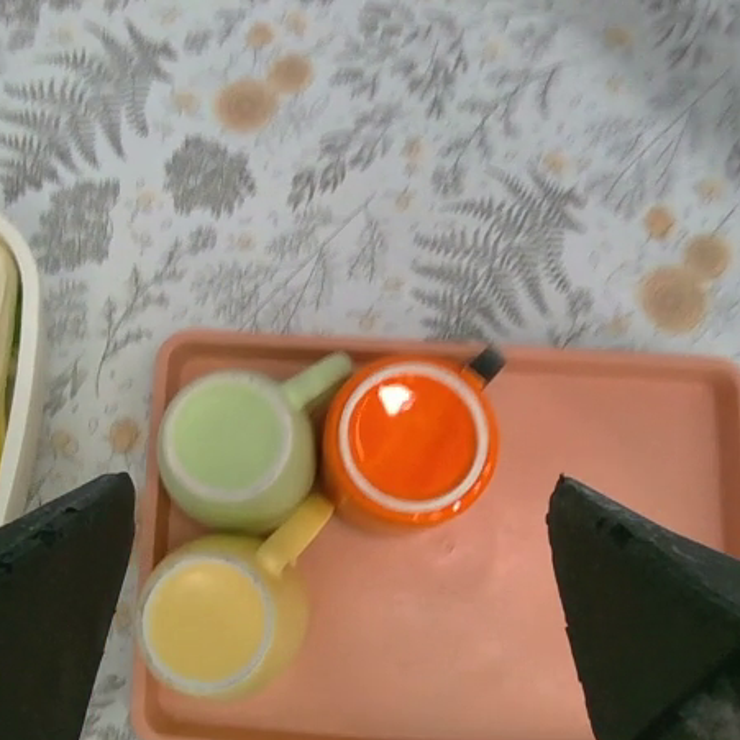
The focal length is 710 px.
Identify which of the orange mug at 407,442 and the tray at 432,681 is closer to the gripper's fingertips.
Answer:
the orange mug
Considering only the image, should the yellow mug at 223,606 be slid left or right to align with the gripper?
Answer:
right
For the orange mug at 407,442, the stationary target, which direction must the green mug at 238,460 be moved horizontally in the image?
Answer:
right
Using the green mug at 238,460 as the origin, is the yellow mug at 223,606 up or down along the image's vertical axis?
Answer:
down
